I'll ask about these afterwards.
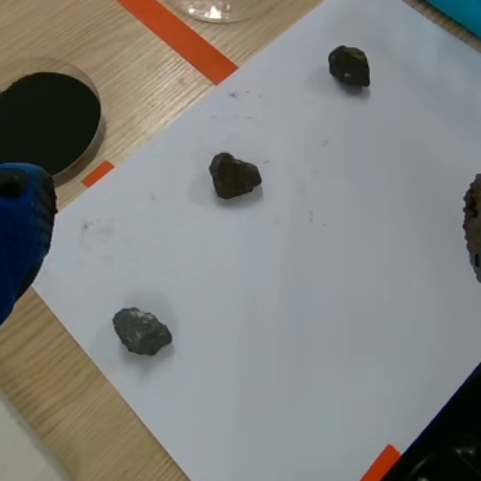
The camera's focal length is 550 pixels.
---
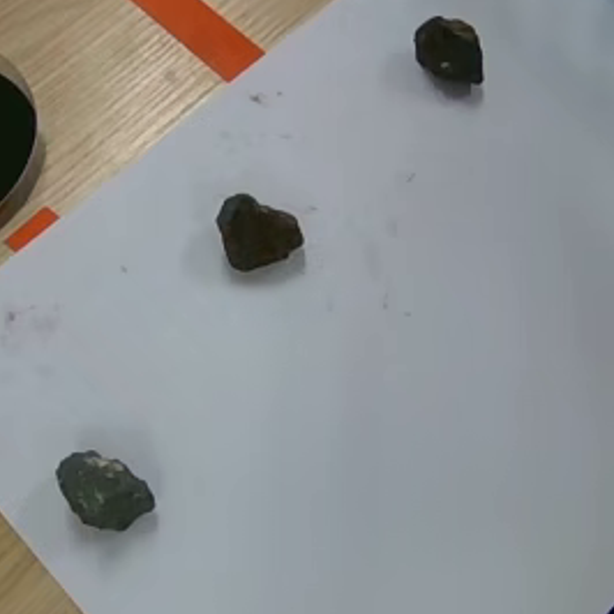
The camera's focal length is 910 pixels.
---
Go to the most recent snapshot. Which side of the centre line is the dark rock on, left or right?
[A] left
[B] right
[A]
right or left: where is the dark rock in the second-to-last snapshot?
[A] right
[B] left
[B]
